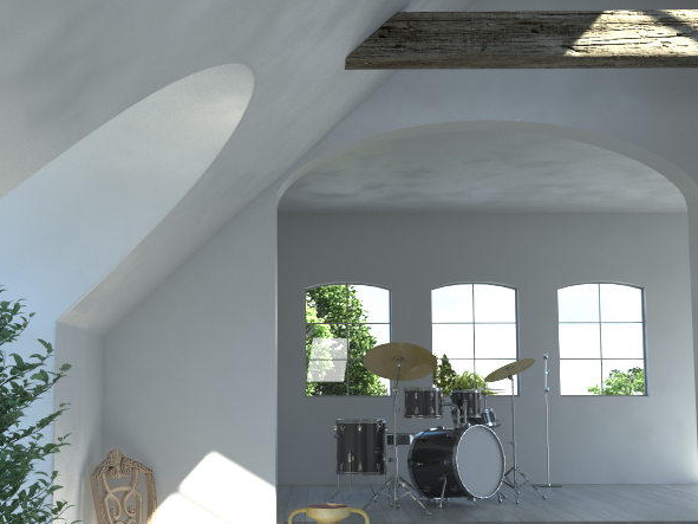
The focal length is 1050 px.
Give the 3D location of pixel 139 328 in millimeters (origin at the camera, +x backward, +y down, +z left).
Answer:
(-6215, 396, 1251)

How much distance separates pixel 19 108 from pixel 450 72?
4.01 m

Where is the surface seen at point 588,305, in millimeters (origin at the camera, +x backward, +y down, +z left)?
(-11634, 483, -2634)

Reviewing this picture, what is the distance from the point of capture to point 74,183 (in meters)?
4.90

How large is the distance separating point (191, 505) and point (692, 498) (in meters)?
5.47

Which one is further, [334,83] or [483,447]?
[483,447]

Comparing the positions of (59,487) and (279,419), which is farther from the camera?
(279,419)

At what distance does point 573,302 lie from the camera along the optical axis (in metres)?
11.6

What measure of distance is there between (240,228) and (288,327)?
17.0ft

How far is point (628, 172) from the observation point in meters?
9.57

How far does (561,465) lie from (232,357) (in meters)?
6.12

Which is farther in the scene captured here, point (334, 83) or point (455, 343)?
point (455, 343)

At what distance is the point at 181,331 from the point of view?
6.22 metres

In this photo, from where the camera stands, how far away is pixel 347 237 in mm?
11544

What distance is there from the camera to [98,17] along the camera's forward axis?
108 inches

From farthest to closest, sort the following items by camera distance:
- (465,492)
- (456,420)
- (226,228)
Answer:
(456,420), (465,492), (226,228)

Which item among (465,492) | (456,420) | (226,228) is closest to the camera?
(226,228)

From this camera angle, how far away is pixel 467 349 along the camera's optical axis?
11.5 meters

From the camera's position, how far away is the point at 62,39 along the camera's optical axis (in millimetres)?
2695

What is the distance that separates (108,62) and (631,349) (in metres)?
9.48

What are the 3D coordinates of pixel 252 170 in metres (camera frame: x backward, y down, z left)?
(-5.62, -0.49, 0.52)

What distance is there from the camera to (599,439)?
11343 mm

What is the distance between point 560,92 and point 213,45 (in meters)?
3.39
